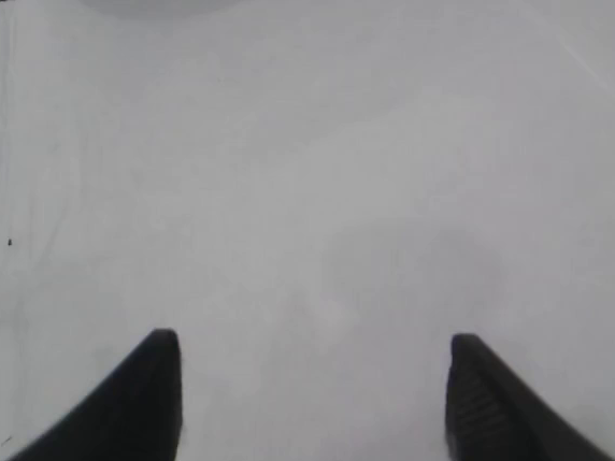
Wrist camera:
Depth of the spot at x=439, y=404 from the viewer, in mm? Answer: About 243 mm
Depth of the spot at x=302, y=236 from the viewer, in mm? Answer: About 303 mm
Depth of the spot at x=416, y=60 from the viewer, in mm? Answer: About 403 mm
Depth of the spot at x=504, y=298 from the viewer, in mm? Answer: About 269 mm
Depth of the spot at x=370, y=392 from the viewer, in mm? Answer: About 245 mm
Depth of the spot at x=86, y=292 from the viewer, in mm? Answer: About 295 mm
